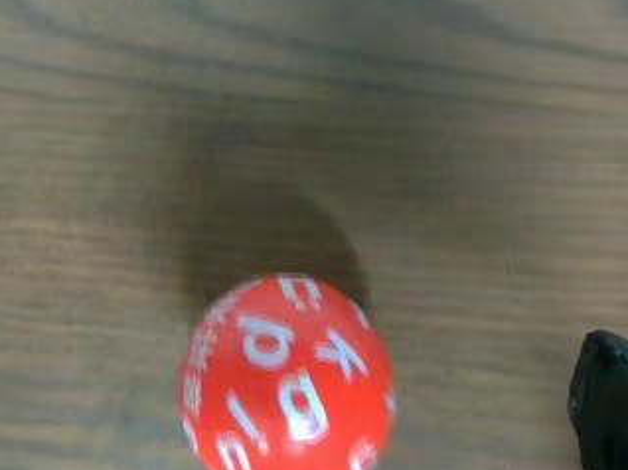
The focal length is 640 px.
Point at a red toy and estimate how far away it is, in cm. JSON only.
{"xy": [287, 390], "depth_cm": 16.2}
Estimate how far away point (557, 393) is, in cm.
21.9
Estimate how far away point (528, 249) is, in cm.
23.6
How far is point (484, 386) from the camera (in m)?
0.220
